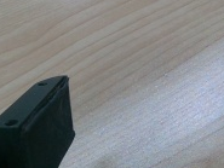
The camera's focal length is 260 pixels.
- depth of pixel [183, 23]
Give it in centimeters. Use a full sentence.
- Measured from the camera, pixel [183, 23] is 17.4 centimeters away.
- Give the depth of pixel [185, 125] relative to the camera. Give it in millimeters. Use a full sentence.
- The distance between the lens and pixel [185, 125] is 137 millimeters.
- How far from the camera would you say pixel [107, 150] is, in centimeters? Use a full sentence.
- Relative to the camera, pixel [107, 150] sits at a depth of 13.6 centimeters.
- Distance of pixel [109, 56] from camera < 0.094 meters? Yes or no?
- no
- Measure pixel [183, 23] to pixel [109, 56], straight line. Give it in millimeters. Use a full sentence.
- A straight line from pixel [183, 23] to pixel [109, 56] would be 55 millimeters long.
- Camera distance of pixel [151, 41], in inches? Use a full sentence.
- The distance between the lens and pixel [151, 41] is 6.6 inches.
